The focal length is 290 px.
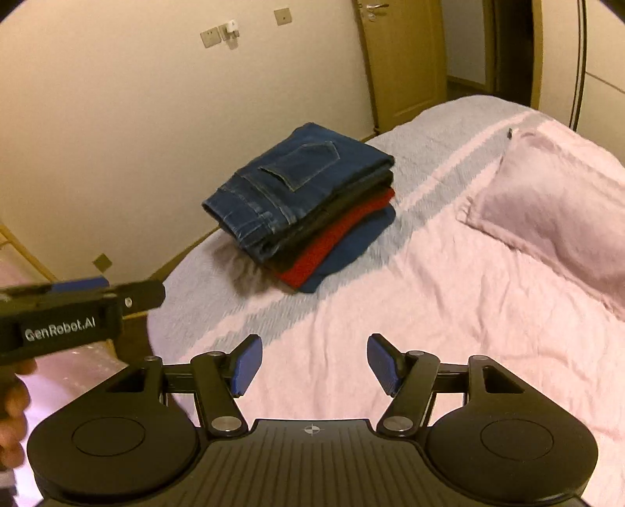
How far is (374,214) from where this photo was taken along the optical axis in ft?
1.887

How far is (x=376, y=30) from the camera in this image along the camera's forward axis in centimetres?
130.6

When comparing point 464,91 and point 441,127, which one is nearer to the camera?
point 441,127

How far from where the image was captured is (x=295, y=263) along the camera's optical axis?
0.509 metres

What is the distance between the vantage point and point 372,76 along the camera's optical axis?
5.105ft

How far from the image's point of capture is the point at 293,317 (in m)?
0.517

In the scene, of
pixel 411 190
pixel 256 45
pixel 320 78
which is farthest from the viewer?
pixel 320 78

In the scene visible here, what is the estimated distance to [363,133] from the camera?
6.100 feet

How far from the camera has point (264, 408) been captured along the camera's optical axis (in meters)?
0.428

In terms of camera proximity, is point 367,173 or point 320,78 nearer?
point 367,173

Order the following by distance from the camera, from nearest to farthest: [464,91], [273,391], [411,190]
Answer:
[273,391] < [411,190] < [464,91]

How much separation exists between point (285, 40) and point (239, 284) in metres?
1.407

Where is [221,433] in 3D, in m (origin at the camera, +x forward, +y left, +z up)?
(0.054, 0.018, -0.035)

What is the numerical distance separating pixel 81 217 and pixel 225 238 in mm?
1082

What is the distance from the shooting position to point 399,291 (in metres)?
0.513

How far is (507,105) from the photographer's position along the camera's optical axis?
76.2cm

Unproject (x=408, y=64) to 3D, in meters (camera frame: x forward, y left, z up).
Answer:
(1.586, -0.746, 1.500)

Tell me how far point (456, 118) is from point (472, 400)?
1.008 m

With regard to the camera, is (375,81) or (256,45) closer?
(256,45)

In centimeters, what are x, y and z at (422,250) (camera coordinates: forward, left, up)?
(54.5, -23.6, 4.4)

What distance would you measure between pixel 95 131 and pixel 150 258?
2.652 ft

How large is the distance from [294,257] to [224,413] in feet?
1.463

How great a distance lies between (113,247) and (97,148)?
0.557 m
